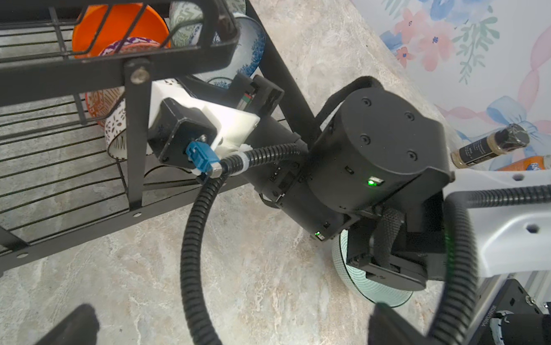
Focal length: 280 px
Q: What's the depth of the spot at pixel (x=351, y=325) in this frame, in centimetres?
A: Approximately 38.9 centimetres
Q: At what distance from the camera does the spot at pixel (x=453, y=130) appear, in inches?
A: Approximately 26.4 inches
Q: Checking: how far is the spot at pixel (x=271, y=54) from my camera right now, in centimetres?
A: Approximately 42.7 centimetres
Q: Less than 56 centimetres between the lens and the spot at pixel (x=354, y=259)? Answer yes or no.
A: Yes
